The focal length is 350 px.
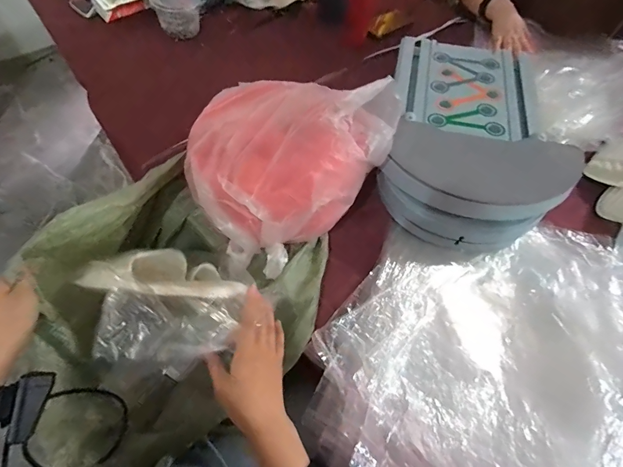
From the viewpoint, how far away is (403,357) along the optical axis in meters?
0.45

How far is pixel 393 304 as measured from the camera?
492mm

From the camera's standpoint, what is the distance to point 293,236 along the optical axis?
1.714ft

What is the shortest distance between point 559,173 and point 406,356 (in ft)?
1.19

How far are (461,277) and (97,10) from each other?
3.232 feet

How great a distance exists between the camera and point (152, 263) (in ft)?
1.64

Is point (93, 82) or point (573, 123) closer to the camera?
point (573, 123)

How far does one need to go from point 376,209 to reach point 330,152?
0.751 ft

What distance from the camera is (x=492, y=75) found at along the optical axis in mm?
716

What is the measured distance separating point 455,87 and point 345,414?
0.64 meters

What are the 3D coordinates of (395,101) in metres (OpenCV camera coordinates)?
(0.122, -0.191, 0.502)

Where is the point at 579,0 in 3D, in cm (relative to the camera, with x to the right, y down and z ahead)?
(66.0, -57.4, 85.5)

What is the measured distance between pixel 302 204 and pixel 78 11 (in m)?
0.86

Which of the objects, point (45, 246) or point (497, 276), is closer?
point (45, 246)

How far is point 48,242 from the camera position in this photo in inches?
17.55

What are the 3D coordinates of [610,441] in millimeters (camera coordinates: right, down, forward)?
(337, 234, 392)

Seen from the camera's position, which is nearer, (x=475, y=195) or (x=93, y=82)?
(x=475, y=195)

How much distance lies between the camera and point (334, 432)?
17.16 inches

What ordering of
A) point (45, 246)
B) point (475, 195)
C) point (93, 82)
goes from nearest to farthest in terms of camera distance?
1. point (45, 246)
2. point (475, 195)
3. point (93, 82)

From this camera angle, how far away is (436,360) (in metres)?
0.46

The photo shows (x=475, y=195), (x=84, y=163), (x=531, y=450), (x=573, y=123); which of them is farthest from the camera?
(x=84, y=163)

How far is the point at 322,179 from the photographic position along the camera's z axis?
423 mm

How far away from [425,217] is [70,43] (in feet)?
2.95
